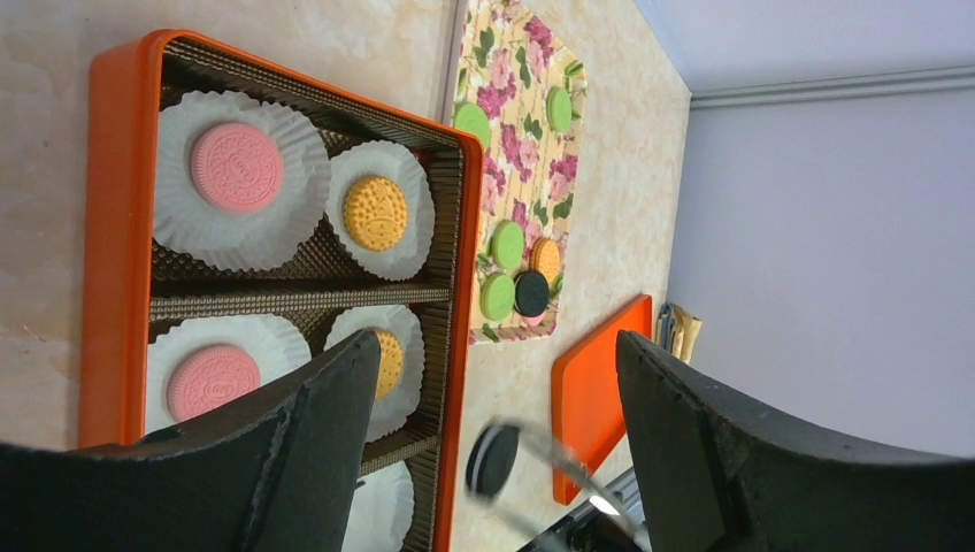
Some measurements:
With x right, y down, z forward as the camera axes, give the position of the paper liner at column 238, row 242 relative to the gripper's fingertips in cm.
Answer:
-13.4, -3.7, 10.8
